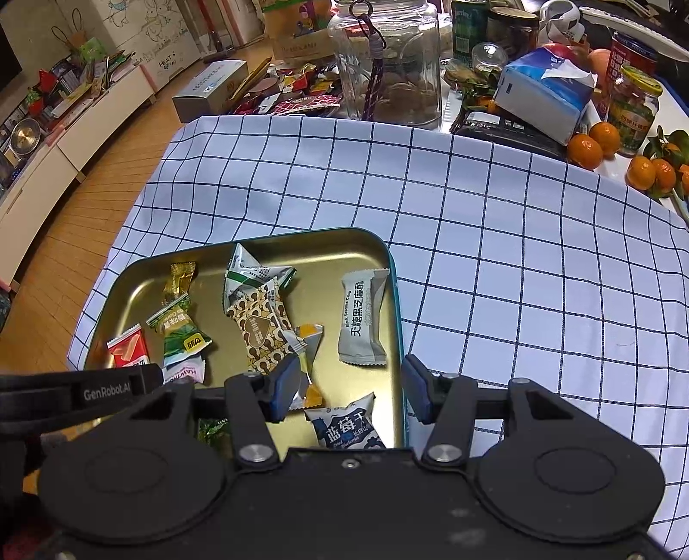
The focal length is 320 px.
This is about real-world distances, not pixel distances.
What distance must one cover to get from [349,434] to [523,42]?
54.7cm

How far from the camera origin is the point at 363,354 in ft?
0.747

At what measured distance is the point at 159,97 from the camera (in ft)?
5.134

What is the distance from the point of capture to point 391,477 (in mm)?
51

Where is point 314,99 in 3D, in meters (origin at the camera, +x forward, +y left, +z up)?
(0.370, 0.050, 0.242)

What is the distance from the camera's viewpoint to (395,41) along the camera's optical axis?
240 mm

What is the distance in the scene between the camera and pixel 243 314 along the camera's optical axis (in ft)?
0.802

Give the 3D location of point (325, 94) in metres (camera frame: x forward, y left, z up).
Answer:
(0.393, 0.038, 0.264)

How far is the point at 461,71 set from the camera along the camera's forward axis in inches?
14.26

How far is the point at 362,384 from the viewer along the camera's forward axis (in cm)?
23.1

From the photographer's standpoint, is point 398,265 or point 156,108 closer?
point 398,265

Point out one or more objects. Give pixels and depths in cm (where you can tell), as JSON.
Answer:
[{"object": "blue-and-white packet", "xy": [347, 424], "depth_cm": 19.5}, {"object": "gold tray", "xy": [142, 284], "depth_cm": 31.9}, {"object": "tissue box", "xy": [543, 95], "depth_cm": 25.8}, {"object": "grey sesame bar", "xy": [362, 323], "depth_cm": 23.2}, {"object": "glass jar", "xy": [388, 60]}, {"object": "checked tablecloth", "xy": [517, 259], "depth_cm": 25.9}]

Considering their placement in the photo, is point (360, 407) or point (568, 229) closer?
point (360, 407)

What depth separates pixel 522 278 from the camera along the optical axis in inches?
9.84

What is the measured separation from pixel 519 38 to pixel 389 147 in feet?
1.028

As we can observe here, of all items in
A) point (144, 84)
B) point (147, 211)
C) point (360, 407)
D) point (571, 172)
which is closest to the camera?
point (360, 407)

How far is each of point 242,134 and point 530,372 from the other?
38.8 cm

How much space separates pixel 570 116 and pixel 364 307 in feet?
0.981
